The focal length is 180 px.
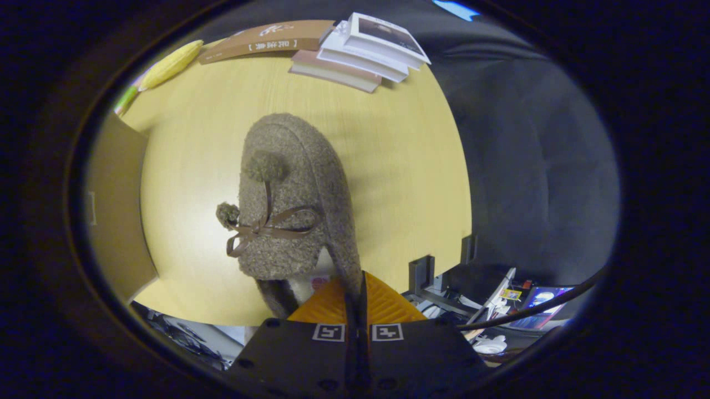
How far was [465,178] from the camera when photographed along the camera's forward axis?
390 millimetres

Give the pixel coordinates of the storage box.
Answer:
(114, 210)

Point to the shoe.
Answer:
(288, 199)

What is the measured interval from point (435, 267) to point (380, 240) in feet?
0.533

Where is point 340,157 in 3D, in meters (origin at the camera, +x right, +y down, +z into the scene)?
(-0.027, -0.084, 0.261)

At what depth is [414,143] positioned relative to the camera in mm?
322

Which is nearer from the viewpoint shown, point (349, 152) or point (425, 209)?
point (349, 152)

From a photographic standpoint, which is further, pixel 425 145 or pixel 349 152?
pixel 425 145

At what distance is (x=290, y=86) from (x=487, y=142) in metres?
0.903

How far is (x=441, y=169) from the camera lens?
1.153 ft

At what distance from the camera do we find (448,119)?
14.95 inches

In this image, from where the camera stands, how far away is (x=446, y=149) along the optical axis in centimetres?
36.5

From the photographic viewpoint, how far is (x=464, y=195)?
385 millimetres

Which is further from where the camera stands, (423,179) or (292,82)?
(423,179)

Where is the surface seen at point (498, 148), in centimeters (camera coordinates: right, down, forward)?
(67.1, -32.4, 64.3)

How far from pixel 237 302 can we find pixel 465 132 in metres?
1.170

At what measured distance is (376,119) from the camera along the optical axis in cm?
28.9

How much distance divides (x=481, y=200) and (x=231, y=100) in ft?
3.440

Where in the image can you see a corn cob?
(170,65)

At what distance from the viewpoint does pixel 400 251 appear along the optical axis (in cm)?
30.1
